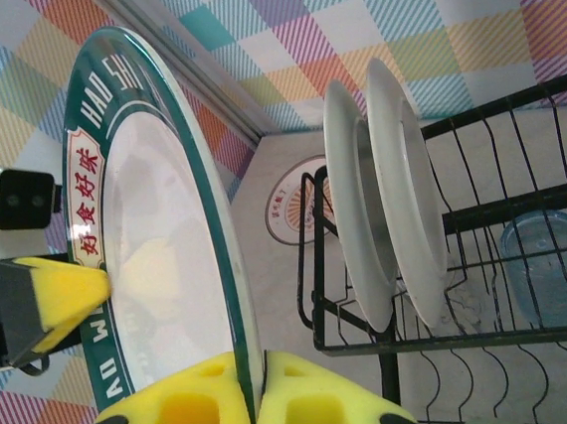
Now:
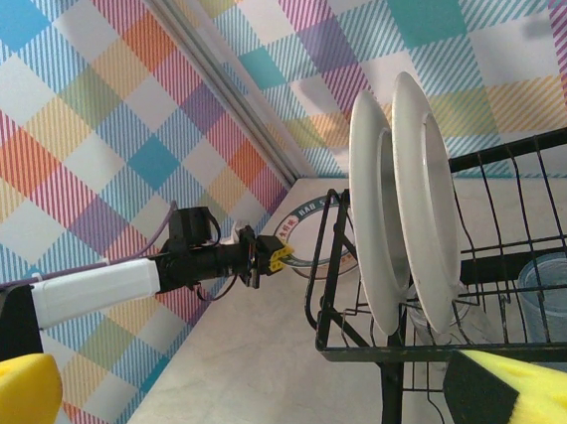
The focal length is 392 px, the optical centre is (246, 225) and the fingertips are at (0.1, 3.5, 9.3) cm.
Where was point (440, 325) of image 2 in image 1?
[433, 320]
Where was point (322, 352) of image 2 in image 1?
[322, 351]
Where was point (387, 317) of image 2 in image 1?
[380, 315]
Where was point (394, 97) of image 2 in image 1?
[367, 93]
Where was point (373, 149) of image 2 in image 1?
[349, 145]
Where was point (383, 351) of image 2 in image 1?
[380, 347]
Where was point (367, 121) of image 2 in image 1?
[339, 124]
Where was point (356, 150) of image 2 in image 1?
[333, 152]
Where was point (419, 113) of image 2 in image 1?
[395, 111]
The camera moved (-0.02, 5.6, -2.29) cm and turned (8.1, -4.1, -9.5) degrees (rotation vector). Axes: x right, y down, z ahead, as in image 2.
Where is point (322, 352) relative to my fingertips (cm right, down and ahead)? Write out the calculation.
Match in image 1: (322, 351)
Lens distortion: small
Without the rotation = (322, 351) rotated by (-8.1, 4.1, 9.5) degrees = (329, 432)
Disparity in y = 432 - 352 = 80 px
Pixels from centre = 432 - 225 = 207 px
Depth = (focal length * move down - pixels from centre * move ahead) / disparity = (392 * 5.6 - 207 * (-2.29)) / 80 = (2195.2 - (-474.03)) / 80 = 2669.23 / 80 = 33.4 cm
Right of the camera = (x - centre x) * depth / focal length = (322 - 246) * 33.4 / 392 = 6.5 cm
Down from the camera = (y - centre y) * depth / focal length = (352 - 225) * 33.4 / 392 = 10.8 cm
Offset = (right, down, depth) - fingertips = (6.5, 10.8, 33.4) - (0.1, 3.5, 9.3) = (6.4, 7.3, 24.1) cm
Between the fingers? no
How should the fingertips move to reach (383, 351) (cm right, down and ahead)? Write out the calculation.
Match in image 1: (380, 347)
Lens distortion: small
Without the rotation = (380, 347) rotated by (-8.1, 4.1, 9.5) degrees = (392, 440)
Disparity in y = 440 - 351 = 89 px
Pixels from centre = 440 - 225 = 215 px
Depth = (focal length * move down - pixels from centre * move ahead) / disparity = (392 * 5.6 - 215 * (-2.29)) / 89 = (2195.2 - (-492.35)) / 89 = 2687.55 / 89 = 30.2 cm
Right of the camera = (x - centre x) * depth / focal length = (383 - 246) * 30.2 / 392 = 10.6 cm
Down from the camera = (y - centre y) * depth / focal length = (351 - 225) * 30.2 / 392 = 9.7 cm
Offset = (right, down, depth) - fingertips = (10.6, 9.7, 30.2) - (0.1, 3.5, 9.3) = (10.5, 6.2, 20.9) cm
Between the fingers? no
